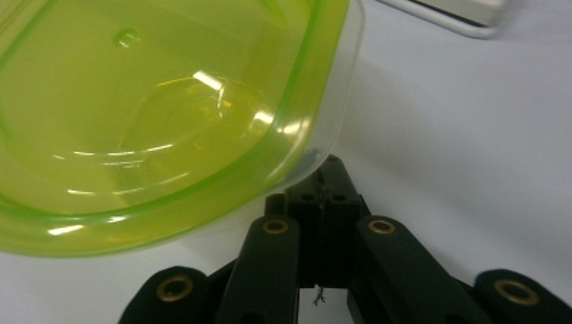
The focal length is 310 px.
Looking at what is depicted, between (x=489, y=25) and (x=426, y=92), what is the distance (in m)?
0.04

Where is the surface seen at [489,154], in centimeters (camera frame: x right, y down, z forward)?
(7.7, -0.3, 11.9)

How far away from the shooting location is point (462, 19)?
141mm

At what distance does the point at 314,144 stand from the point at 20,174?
116 mm

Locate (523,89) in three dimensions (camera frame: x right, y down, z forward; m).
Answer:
(0.097, -0.030, 0.129)

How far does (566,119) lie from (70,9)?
0.24m

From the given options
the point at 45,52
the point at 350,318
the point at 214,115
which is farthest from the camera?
the point at 45,52

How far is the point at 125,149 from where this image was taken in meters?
0.12

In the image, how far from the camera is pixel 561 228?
106 millimetres

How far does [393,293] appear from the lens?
0.06 m

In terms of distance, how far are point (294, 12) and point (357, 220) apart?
112 millimetres

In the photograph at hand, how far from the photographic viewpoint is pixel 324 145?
109 millimetres

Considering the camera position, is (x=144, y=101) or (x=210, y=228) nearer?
(x=210, y=228)

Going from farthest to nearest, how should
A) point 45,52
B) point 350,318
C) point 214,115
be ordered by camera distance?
point 45,52
point 214,115
point 350,318

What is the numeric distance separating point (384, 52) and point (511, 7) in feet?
0.21

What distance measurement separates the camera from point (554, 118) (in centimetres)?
12.3

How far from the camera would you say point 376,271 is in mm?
62

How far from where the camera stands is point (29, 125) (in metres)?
0.13

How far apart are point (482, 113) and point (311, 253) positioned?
0.10m

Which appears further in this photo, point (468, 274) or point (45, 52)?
point (45, 52)

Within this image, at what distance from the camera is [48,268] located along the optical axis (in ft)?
0.37

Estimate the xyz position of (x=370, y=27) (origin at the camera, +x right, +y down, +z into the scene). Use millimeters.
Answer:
(40, -64, 149)

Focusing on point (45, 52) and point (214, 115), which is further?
point (45, 52)
